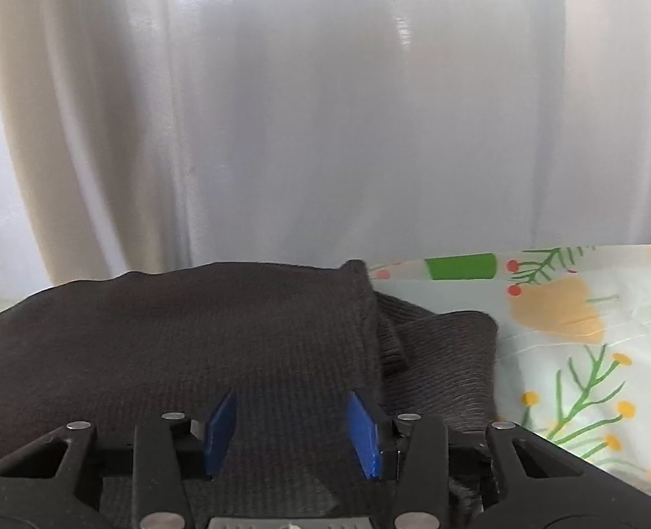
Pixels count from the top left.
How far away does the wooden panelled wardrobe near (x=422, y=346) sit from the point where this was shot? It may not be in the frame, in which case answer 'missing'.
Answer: missing
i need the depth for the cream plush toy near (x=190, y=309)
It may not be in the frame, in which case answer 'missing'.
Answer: missing
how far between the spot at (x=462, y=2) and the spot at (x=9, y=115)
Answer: 15.4 inches
